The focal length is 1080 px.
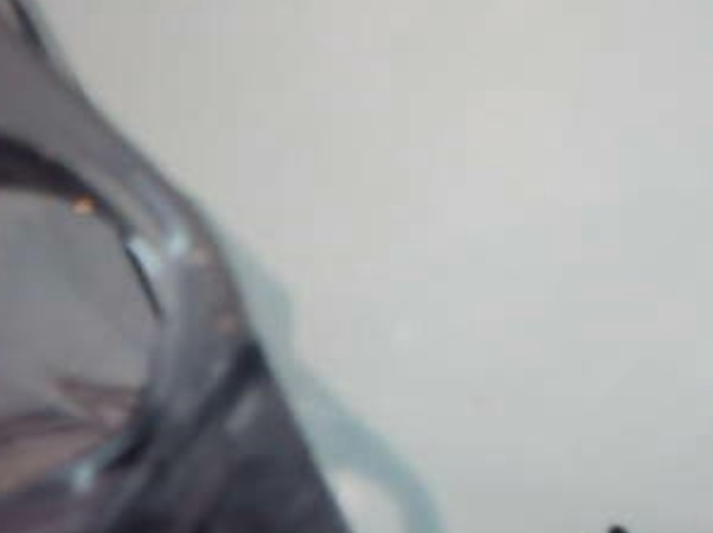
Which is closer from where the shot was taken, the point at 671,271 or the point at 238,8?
the point at 671,271

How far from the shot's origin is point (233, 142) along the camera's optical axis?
0.211 m

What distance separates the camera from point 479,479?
0.512 ft

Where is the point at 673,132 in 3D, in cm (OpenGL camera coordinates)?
(5.5, 2.3, -18.4)

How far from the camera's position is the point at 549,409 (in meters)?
0.159

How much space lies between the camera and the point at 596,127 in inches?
7.46

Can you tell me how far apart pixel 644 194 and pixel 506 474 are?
0.176ft

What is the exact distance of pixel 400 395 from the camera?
0.168m

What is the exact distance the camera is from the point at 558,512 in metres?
0.150

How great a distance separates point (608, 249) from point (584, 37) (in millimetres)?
53

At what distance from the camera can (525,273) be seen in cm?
17.5

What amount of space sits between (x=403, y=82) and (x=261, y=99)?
2.8cm

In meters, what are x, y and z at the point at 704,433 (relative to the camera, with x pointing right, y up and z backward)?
(0.048, -0.024, -0.150)

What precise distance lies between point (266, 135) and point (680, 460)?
10.1cm

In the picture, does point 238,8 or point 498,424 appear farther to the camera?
point 238,8

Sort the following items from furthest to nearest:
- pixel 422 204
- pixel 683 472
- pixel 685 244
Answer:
pixel 422 204 → pixel 685 244 → pixel 683 472

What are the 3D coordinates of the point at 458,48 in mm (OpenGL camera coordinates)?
(20, 43, -211)

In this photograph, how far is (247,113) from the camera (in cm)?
21.6

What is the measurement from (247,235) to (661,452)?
8.3 cm

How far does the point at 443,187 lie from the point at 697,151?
0.146ft

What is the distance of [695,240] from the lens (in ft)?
0.556

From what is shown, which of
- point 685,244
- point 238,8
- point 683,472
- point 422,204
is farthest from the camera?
point 238,8
